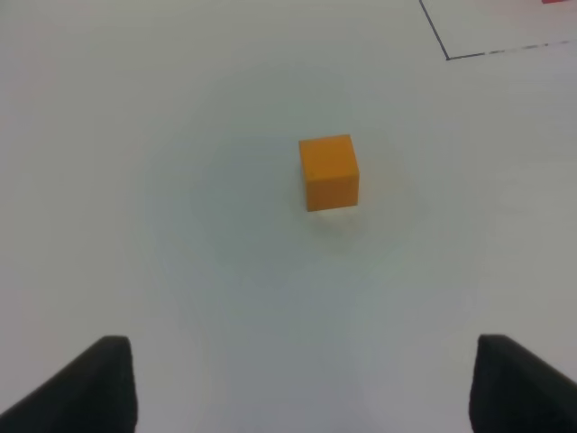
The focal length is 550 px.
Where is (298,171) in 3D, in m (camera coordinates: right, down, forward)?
(0.004, -0.037, 0.418)

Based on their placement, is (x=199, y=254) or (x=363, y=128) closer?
(x=199, y=254)

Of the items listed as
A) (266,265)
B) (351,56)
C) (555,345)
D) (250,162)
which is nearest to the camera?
(555,345)

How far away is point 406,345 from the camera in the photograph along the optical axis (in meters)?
0.345

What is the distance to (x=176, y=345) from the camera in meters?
0.348

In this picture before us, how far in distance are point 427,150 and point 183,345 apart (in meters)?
0.233

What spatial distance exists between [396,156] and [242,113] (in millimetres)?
132

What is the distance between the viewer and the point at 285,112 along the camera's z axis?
1.482 ft

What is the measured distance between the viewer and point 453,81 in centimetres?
46.4

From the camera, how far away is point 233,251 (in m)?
0.382

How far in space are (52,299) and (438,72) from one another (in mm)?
351

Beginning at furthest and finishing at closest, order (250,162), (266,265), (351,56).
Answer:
(351,56), (250,162), (266,265)

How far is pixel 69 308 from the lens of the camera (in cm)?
36.1

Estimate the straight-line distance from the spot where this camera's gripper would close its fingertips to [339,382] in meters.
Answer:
0.222

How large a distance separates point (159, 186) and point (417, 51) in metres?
0.255

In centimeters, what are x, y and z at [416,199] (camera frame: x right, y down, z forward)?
(9.0, -1.5, 40.2)

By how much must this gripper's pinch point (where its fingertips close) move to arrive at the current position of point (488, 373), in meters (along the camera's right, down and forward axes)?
(0.037, 0.002, -0.009)

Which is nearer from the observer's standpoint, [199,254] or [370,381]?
[370,381]

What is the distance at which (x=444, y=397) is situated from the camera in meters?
0.320

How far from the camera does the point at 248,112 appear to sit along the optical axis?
453 millimetres

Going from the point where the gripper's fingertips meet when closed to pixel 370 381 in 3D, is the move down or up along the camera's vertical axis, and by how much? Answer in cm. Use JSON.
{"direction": "down", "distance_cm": 6.8}

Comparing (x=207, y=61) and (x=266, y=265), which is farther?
(x=207, y=61)

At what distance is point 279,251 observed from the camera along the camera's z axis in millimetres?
382

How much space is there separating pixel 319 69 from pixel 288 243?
0.577ft

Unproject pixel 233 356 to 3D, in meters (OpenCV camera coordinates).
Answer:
(-0.037, 0.086, 0.344)

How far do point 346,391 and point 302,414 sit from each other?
30mm

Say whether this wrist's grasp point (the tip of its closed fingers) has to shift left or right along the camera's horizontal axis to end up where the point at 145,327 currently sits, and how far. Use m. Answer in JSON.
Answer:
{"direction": "left", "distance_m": 0.099}
